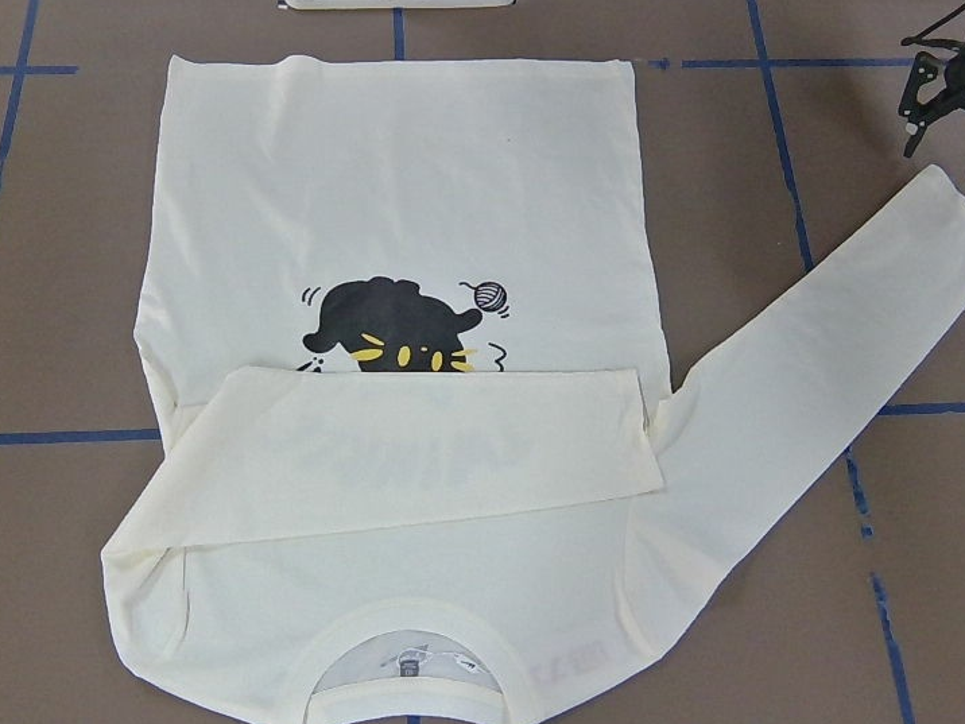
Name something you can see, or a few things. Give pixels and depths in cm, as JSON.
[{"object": "cream long-sleeve cat shirt", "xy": [444, 469], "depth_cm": 81.2}]
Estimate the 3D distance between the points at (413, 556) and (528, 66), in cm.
52.8
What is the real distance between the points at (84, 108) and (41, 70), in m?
0.06
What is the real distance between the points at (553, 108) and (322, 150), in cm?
24.6
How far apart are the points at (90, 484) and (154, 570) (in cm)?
9.7
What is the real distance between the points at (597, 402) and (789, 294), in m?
0.22
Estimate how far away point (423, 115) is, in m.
0.97
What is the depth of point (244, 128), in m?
0.95
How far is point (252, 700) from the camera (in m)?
0.73
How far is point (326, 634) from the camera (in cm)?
75.2
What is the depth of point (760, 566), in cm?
79.6
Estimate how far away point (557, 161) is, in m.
0.96
